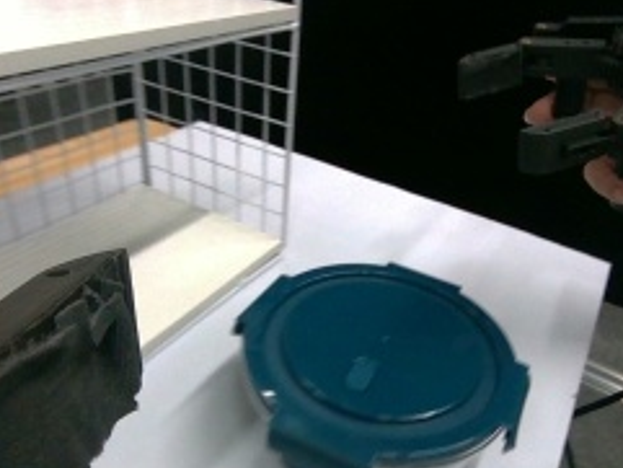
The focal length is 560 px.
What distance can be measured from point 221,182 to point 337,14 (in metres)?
0.771

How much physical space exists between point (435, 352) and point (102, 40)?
8.64 inches

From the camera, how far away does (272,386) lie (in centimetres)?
26.2

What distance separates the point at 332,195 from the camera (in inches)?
22.54

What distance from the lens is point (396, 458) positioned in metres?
0.233

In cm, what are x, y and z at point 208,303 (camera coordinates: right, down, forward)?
(-7.2, 5.0, 40.1)

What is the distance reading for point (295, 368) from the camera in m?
0.271

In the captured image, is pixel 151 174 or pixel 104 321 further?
pixel 151 174

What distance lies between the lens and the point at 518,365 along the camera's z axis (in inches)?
11.24

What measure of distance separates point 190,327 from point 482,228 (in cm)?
30.0

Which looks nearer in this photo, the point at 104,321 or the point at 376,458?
the point at 104,321

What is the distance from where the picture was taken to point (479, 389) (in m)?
0.273

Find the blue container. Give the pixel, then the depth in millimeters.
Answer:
(381, 358), 284 millimeters

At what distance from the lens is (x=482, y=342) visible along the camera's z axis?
30.3cm

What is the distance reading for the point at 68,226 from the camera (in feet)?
1.512

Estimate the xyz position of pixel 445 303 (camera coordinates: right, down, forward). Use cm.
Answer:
(8.1, 4.2, 32.9)

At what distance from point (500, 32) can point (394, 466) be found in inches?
39.70

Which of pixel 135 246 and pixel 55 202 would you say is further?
pixel 55 202
